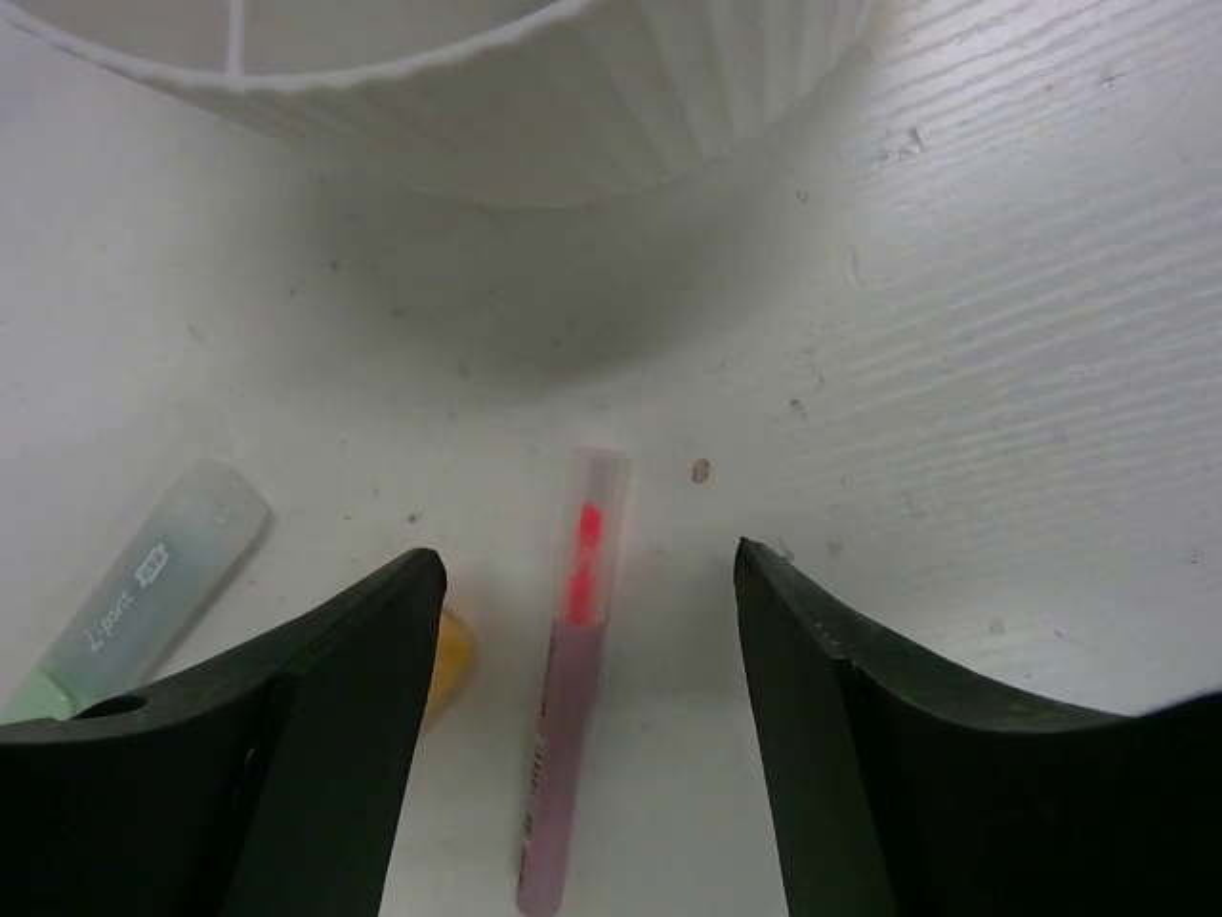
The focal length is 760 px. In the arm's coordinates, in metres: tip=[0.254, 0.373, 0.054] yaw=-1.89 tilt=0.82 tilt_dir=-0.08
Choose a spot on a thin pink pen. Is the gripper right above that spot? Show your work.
Thin pink pen: at (568, 707)
Spot straight below the gripper: (613, 543)
Gap right in the picture ≈ -0.011 m
Gap up in the picture ≈ -0.037 m
Picture right, in the arm's axes = (cos(yaw), sin(yaw)) = (cos(-1.89), sin(-1.89)) = (-0.314, -0.949)
Picture up, in the arm's axes = (-sin(yaw), cos(yaw)) = (0.949, -0.314)
Move = gap right × picture right + gap up × picture up = -0.011 × (-0.314, -0.949) + (-0.037) × (0.949, -0.314) = (-0.032, 0.022) m
Target = tip + move = (0.254, 0.373) + (-0.032, 0.022) = (0.222, 0.395) m
Distance to move = √((-0.032)² + 0.022²) = 0.039 m
Lined up (within 0.02 m)? 0.039 ≥ 0.02, so no
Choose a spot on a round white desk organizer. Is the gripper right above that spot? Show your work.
Round white desk organizer: at (573, 115)
Spot straight below the gripper: (613, 543)
Gap right in the picture ≈ 0.015 m, after correcting for the viewing angle (in raw pixels, the point is left of the landing spot)
Gap up in the picture ≈ 0.064 m
Picture right, in the arm's axes = (cos(yaw), sin(yaw)) = (cos(-1.89), sin(-1.89)) = (-0.314, -0.949)
Picture up, in the arm's axes = (-sin(yaw), cos(yaw)) = (0.949, -0.314)
Move = gap right × picture right + gap up × picture up = 0.015 × (-0.314, -0.949) + 0.064 × (0.949, -0.314) = (0.056, -0.034) m
Target = tip + move = (0.254, 0.373) + (0.056, -0.034) = (0.310, 0.339) m
Distance to move = √(0.056² + (-0.034)²) = 0.066 m
Lined up (within 0.02 m)? 0.066 ≥ 0.02, so no
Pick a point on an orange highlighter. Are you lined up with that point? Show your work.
Orange highlighter: at (453, 660)
Spot straight below the gripper: (613, 543)
Gap right in the picture ≈ -0.035 m
Gap up in the picture ≈ -0.026 m
Picture right, in the arm's axes = (cos(yaw), sin(yaw)) = (cos(-1.89), sin(-1.89)) = (-0.314, -0.949)
Picture up, in the arm's axes = (-sin(yaw), cos(yaw)) = (0.949, -0.314)
Move = gap right × picture right + gap up × picture up = -0.035 × (-0.314, -0.949) + (-0.026) × (0.949, -0.314) = (-0.014, 0.041) m
Target = tip + move = (0.254, 0.373) + (-0.014, 0.041) = (0.240, 0.414) m
Distance to move = √((-0.014)² + 0.041²) = 0.043 m
Lined up (within 0.02 m)? 0.043 ≥ 0.02, so no
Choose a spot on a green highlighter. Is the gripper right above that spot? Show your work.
Green highlighter: at (144, 593)
Spot straight below the gripper: (613, 543)
Gap right in the picture ≈ -0.118 m
Gap up in the picture ≈ -0.015 m
Picture right, in the arm's axes = (cos(yaw), sin(yaw)) = (cos(-1.89), sin(-1.89)) = (-0.314, -0.949)
Picture up, in the arm's axes = (-sin(yaw), cos(yaw)) = (0.949, -0.314)
Move = gap right × picture right + gap up × picture up = -0.118 × (-0.314, -0.949) + (-0.015) × (0.949, -0.314) = (0.023, 0.117) m
Target = tip + move = (0.254, 0.373) + (0.023, 0.117) = (0.277, 0.490) m
Distance to move = √(0.023² + 0.117²) = 0.119 m
Lined up (within 0.02 m)? 0.119 ≥ 0.02, so no
